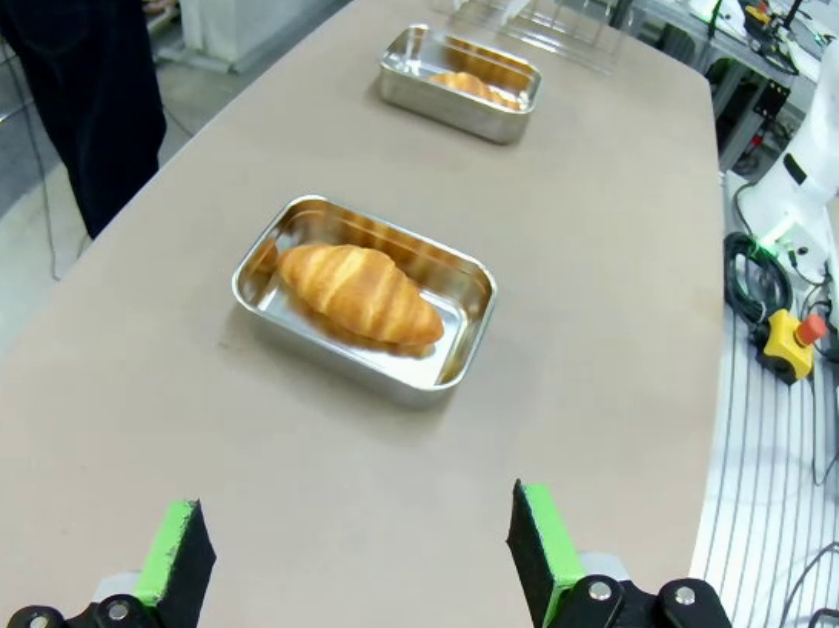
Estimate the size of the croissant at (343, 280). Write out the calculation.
Real size ≈ 14.3 cm
Edges: (287, 252), (443, 330)
Apparent size = √((443 - 287)² + (330 - 252)²) = 174 px
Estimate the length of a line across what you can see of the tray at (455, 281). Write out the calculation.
Real size ≈ 12.6 cm
Edges: (328, 365), (398, 228)
Apparent size = √((398 - 328)² + (365 - 228)²) = 154 px
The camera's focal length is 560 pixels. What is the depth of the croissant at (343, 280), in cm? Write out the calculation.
Depth = focal length × real size / apparent size = 560 × 14.3 / 174 = 46.0 cm
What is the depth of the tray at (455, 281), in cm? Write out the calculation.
Depth = focal length × real size / apparent size = 560 × 12.6 / 154 = 45.8 cm
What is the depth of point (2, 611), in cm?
31.3
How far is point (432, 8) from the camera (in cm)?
76.1
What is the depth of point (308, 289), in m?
0.44
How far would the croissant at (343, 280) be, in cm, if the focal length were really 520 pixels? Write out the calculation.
Depth = focal length × real size / apparent size = 520 × 14.3 / 174 = 42.7 cm
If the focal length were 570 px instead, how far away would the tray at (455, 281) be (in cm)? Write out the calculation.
Depth = focal length × real size / apparent size = 570 × 12.6 / 154 = 46.6 cm
